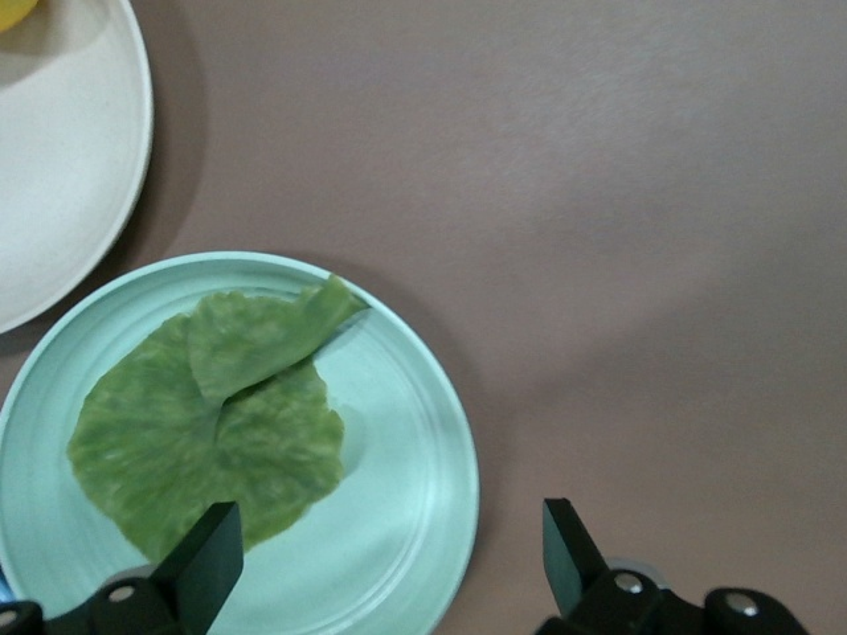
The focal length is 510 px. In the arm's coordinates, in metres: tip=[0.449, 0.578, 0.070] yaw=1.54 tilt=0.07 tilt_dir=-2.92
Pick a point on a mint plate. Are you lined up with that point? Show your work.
Mint plate: pixel (412, 465)
Spot straight below the gripper: (402, 453)
Offset right in the picture ≈ 0.004 m
Offset up in the picture ≈ -0.005 m
Picture right, in the arm's axes = (cos(yaw), sin(yaw)) = (cos(1.54), sin(1.54)) = (0.031, 1.000)
Picture up, in the arm's axes = (-sin(yaw), cos(yaw)) = (-1.000, 0.031)
Move = offset right × picture right + offset up × picture up = 0.004 × (0.031, 1.000) + (-0.005) × (-1.000, 0.031) = (0.005, 0.004) m
Target = tip + move = (0.449, 0.578) + (0.005, 0.004) = (0.454, 0.582) m
Length of the move = √(0.005² + 0.004²) = 0.006 m
Lined up (within 0.02 m)? 0.006 < 0.02, so yes
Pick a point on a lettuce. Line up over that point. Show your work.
Lettuce: pixel (212, 417)
Spot straight below the gripper: (402, 453)
Offset right in the picture ≈ -0.078 m
Offset up in the picture ≈ 0.019 m
Picture right, in the arm's axes = (cos(yaw), sin(yaw)) = (cos(1.54), sin(1.54)) = (0.031, 1.000)
Picture up, in the arm's axes = (-sin(yaw), cos(yaw)) = (-1.000, 0.031)
Move = offset right × picture right + offset up × picture up = -0.078 × (0.031, 1.000) + 0.019 × (-1.000, 0.031) = (-0.021, -0.077) m
Target = tip + move = (0.449, 0.578) + (-0.021, -0.077) = (0.428, 0.501) m
Length of the move = √((-0.021)² + (-0.077)²) = 0.080 m
Lined up already (within 0.02 m)? 0.080 ≥ 0.02, so no
